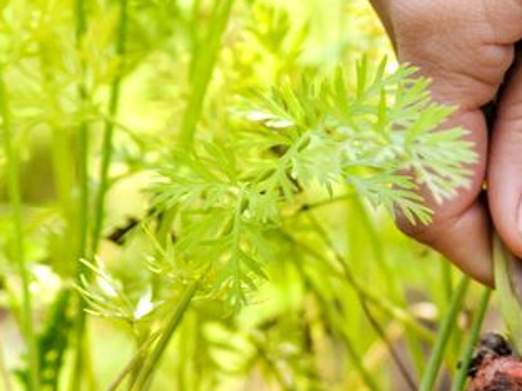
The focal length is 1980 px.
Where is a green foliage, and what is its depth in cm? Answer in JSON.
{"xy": [307, 166], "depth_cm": 41.4}
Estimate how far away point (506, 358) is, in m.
0.472
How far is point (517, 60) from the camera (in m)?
0.454
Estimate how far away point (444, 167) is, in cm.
40.7
